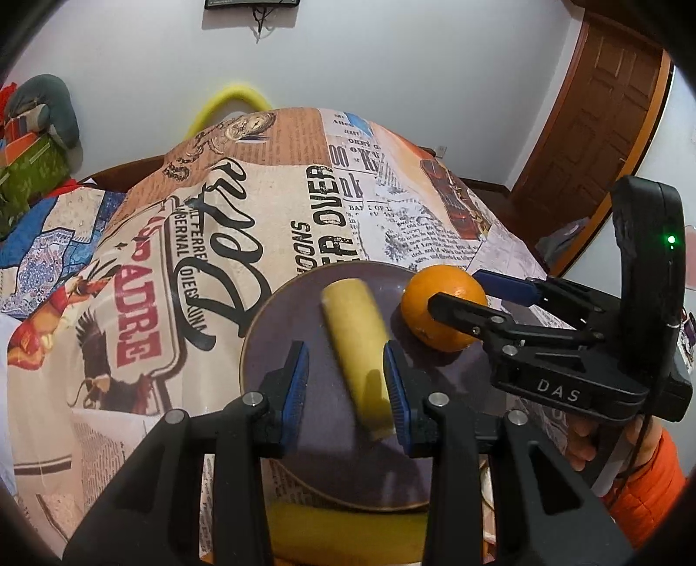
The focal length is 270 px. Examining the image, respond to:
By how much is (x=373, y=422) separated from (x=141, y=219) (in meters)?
0.38

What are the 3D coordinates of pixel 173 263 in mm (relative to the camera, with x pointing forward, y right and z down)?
(207, -161, -16)

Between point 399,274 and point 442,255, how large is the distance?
8.8 cm

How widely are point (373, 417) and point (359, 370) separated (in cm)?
3.1

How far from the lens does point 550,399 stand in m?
0.08

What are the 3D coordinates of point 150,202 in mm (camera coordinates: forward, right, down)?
(321, -312, -123)

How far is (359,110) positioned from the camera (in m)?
1.21

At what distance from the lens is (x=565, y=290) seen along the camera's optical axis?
0.14 metres

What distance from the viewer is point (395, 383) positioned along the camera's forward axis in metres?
0.09

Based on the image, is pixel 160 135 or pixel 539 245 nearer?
pixel 160 135

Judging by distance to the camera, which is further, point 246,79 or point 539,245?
point 539,245

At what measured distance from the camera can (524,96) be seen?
1280 mm

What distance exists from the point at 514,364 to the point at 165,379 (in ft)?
0.64

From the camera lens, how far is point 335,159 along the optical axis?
39.9 centimetres

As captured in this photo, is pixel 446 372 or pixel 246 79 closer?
pixel 446 372

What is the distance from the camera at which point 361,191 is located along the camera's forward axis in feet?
1.22

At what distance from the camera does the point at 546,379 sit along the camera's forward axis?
81mm

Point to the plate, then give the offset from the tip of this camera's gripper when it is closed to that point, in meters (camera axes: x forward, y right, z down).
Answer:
(265, 331), offset (0.044, -0.057, 0.000)
